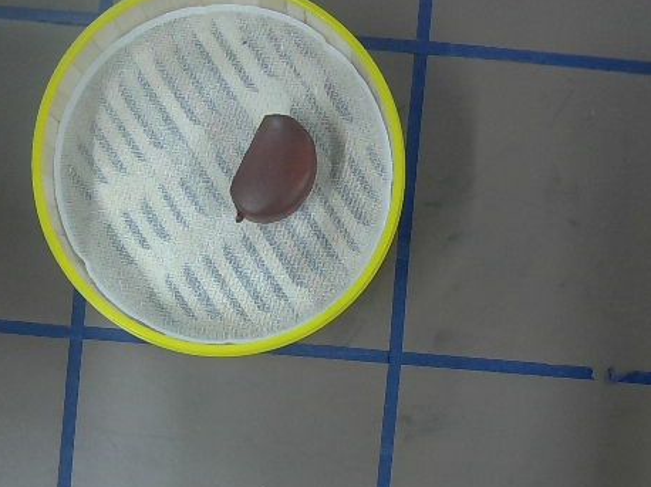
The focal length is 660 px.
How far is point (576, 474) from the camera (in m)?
0.512
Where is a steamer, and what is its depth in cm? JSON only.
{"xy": [57, 209], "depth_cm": 40.5}
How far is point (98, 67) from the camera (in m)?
0.411
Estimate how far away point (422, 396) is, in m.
0.509
